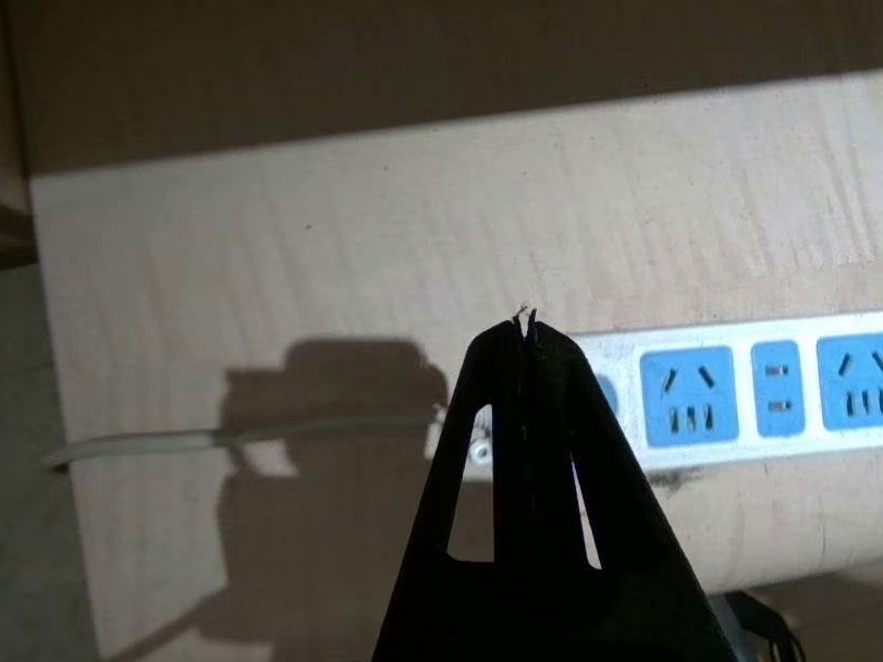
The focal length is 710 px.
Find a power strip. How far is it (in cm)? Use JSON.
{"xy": [732, 392], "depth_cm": 29.9}
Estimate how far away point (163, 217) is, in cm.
28.7
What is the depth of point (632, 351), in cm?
29.5
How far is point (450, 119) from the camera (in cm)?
30.1
